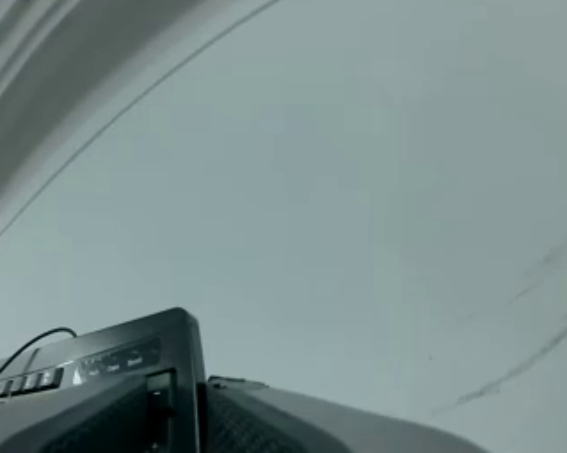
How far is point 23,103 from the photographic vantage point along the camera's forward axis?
5.218 ft

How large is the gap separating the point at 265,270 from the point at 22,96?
305.6 cm

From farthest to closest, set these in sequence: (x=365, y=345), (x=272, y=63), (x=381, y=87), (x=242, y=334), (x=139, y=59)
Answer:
(x=139, y=59) > (x=272, y=63) > (x=381, y=87) > (x=242, y=334) > (x=365, y=345)

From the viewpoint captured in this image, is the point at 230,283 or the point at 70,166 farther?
the point at 70,166

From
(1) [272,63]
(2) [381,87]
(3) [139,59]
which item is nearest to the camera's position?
(2) [381,87]

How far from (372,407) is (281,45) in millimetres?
882

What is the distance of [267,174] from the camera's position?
1.967 feet

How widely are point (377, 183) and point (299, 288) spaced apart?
0.795ft

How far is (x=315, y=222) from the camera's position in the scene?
536 millimetres

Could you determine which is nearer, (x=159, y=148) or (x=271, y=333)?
(x=271, y=333)

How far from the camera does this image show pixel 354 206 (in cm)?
52.9

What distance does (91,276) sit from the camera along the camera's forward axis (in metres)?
0.64

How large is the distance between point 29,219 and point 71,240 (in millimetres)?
497

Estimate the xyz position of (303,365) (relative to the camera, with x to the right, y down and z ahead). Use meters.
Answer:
(0.045, 0.234, 0.450)

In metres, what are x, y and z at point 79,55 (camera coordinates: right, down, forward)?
(-1.369, -1.337, 1.414)

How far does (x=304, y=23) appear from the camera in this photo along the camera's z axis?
0.75 m

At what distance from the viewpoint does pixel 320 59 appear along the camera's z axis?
0.68m

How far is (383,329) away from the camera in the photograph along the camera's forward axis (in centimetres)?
44.4

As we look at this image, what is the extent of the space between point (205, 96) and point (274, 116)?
260 millimetres

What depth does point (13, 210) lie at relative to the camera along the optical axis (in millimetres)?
966

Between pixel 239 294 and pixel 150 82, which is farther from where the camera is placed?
pixel 150 82

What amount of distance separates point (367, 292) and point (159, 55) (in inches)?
46.29

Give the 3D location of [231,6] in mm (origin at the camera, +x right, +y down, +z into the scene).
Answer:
(-133, -897, 938)
